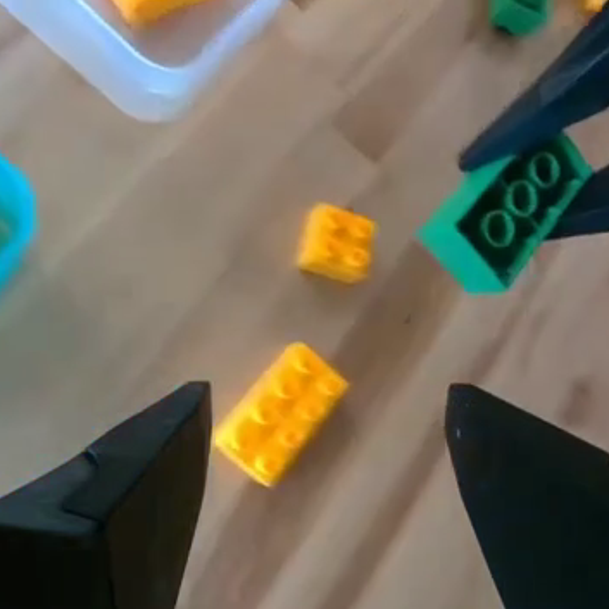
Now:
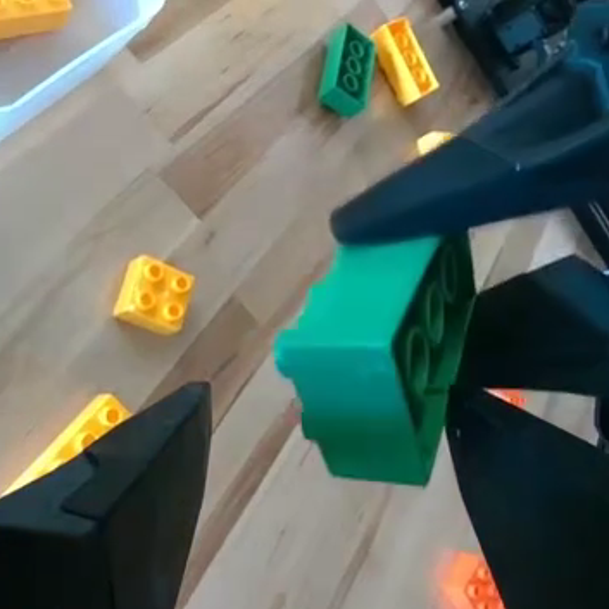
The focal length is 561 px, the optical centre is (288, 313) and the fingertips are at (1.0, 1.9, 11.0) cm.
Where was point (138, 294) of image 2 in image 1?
[321, 243]
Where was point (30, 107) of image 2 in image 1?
[210, 64]
